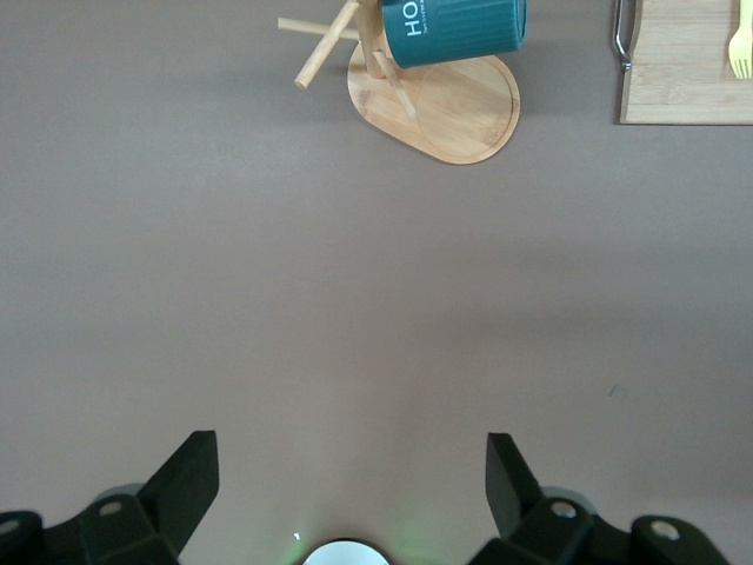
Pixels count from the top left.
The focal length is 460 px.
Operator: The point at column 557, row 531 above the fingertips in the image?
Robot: No.
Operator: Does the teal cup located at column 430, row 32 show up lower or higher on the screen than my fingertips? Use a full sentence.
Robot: The teal cup located at column 430, row 32 is higher in the photo.
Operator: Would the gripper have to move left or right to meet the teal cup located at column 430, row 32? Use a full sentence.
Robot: Relative to the end effector, the teal cup located at column 430, row 32 falls on the right.
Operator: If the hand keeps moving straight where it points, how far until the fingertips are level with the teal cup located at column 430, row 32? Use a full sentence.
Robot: Looking down the gripper's axis, the fingertips are behind the teal cup located at column 430, row 32 by 7.8 in.
